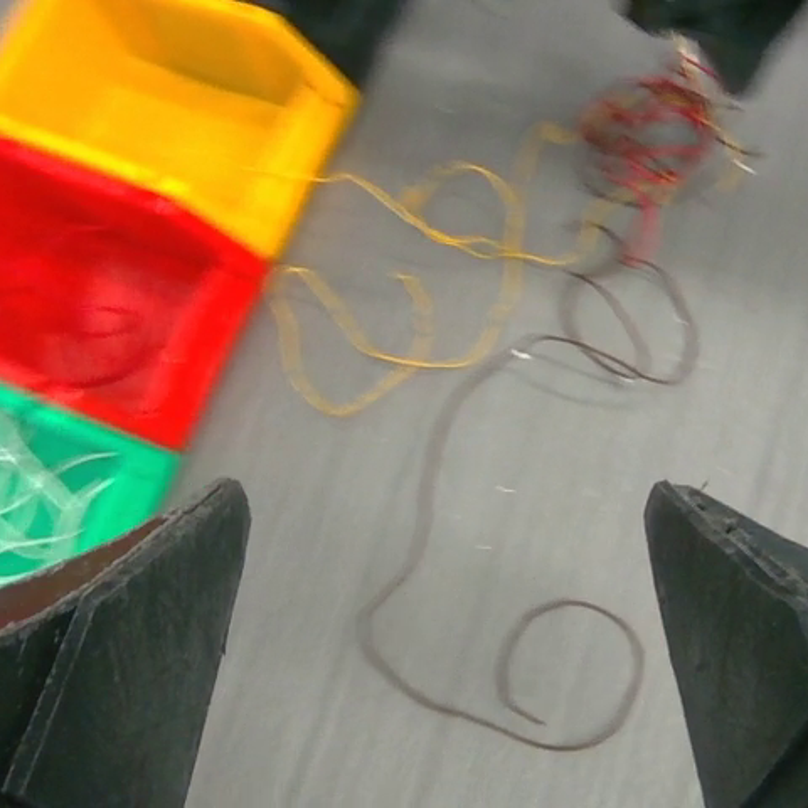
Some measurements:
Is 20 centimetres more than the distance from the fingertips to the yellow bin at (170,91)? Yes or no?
No
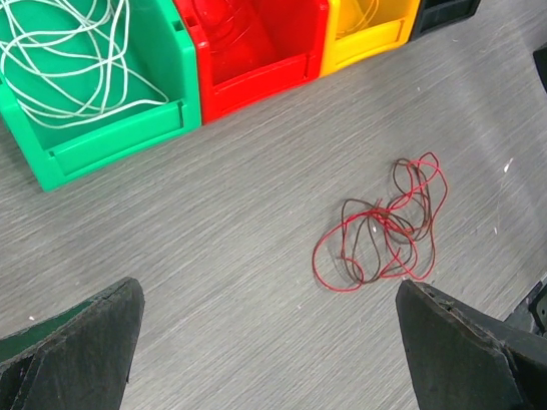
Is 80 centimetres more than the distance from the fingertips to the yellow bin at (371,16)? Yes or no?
Yes
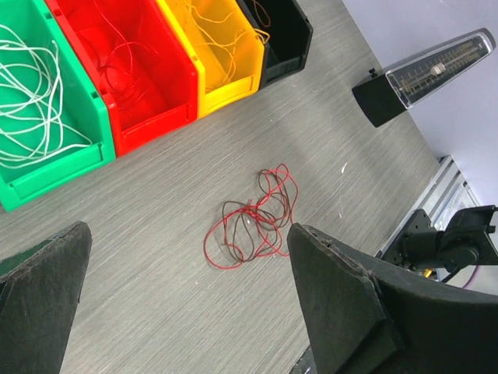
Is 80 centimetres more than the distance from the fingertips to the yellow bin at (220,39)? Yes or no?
Yes
